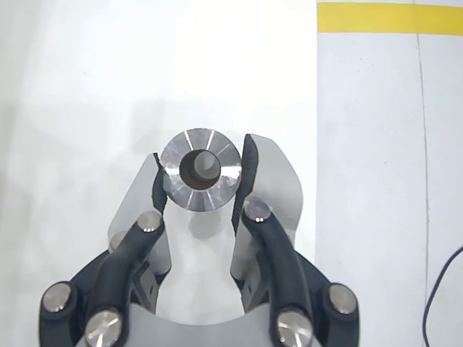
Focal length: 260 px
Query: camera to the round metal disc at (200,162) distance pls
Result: ~11.2 centimeters
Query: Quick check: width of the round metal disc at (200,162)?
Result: ~3.2 centimeters
